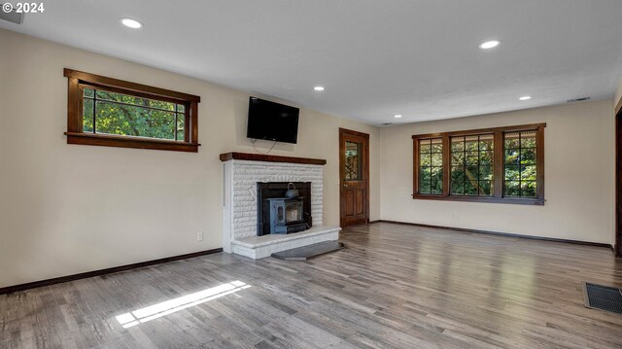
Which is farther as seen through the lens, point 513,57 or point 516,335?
point 513,57

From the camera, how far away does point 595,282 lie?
342 cm

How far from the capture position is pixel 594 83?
166 inches

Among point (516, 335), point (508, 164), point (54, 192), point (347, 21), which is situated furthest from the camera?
point (508, 164)

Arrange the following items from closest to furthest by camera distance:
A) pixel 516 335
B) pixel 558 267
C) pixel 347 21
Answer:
pixel 516 335, pixel 347 21, pixel 558 267

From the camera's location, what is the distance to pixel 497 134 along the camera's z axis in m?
6.21

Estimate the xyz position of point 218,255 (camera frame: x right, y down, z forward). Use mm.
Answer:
(-1358, 1180, 4469)

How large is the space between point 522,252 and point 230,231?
4506mm

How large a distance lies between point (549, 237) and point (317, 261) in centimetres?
459

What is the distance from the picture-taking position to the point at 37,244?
10.2 feet

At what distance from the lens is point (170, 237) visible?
4109 mm

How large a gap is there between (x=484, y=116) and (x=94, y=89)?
6765 mm

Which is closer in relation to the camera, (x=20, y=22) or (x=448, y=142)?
(x=20, y=22)

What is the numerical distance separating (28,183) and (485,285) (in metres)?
4.84

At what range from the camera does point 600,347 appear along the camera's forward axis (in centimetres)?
209

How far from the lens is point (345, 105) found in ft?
18.8

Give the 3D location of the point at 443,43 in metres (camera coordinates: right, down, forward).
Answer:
(1.34, -1.33, 3.09)

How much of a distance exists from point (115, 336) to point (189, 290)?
92 cm

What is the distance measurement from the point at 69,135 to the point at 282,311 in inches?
115

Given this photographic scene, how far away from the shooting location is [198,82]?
440 centimetres

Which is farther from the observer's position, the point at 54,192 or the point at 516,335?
the point at 54,192

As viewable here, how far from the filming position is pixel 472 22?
2.67m

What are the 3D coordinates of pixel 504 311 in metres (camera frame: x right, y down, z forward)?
(1.66, 1.18, 2.62)
